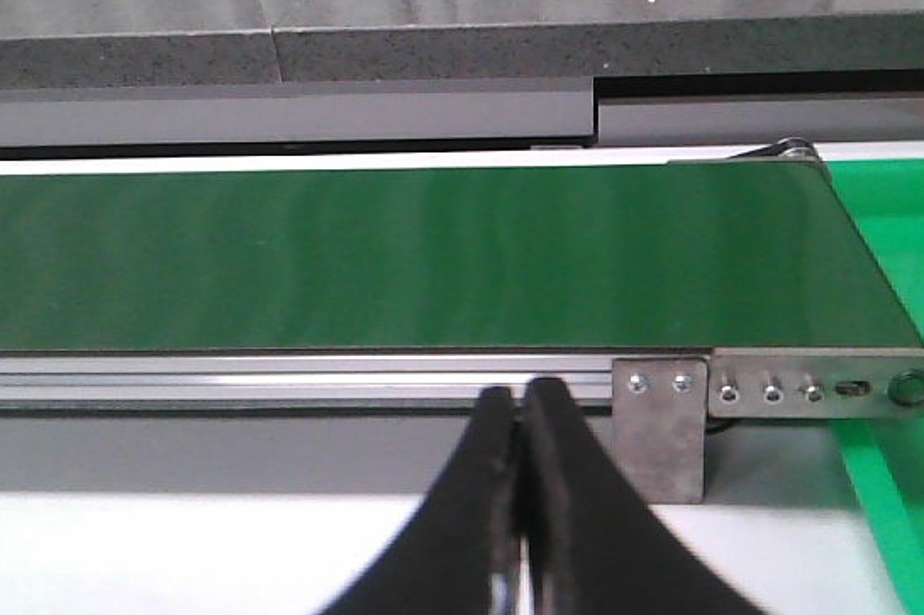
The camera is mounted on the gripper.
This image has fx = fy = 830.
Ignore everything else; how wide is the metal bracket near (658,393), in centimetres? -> 3.2
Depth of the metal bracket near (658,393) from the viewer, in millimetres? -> 298
